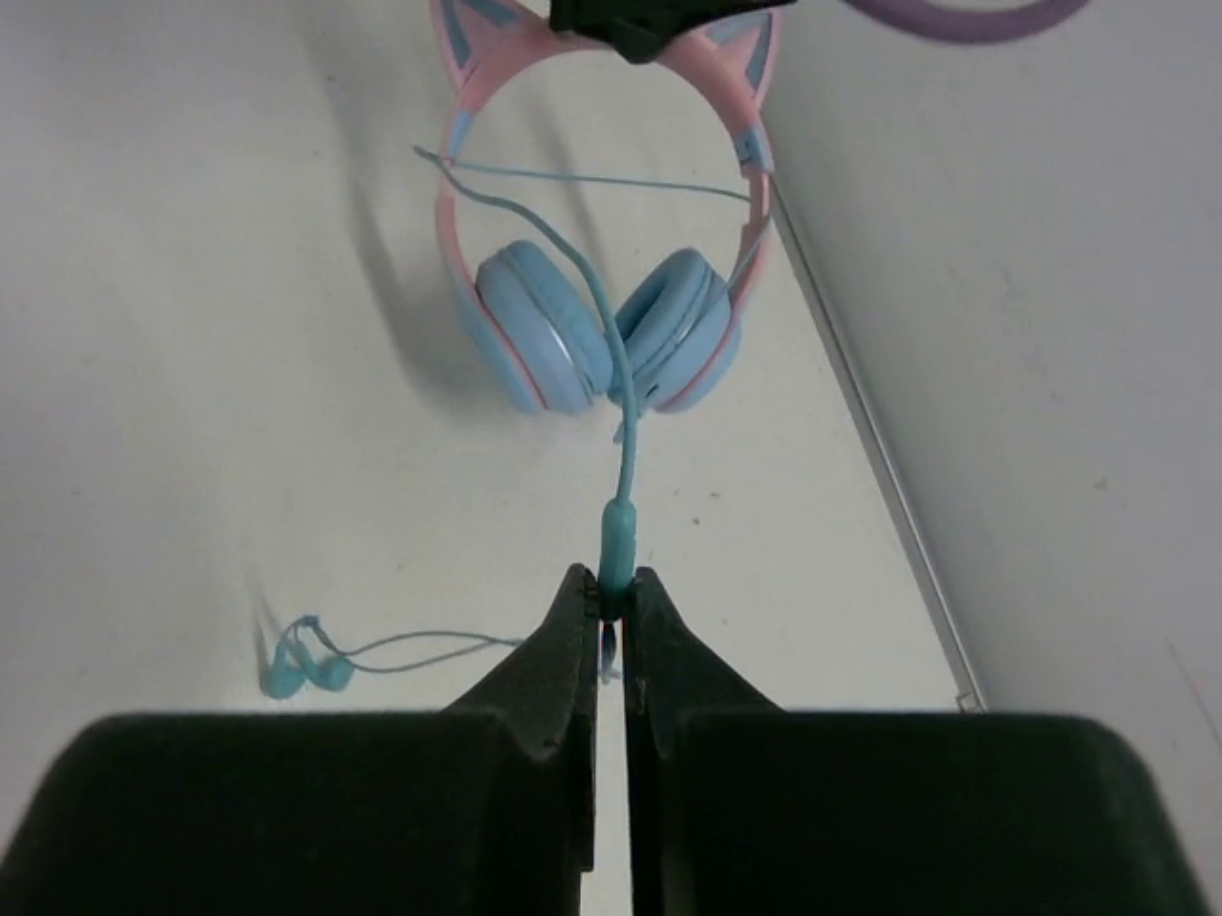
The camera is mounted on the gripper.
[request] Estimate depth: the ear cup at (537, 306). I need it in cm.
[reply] 33.8
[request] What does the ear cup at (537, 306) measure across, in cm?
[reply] 3.8
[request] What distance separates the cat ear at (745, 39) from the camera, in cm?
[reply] 36.7
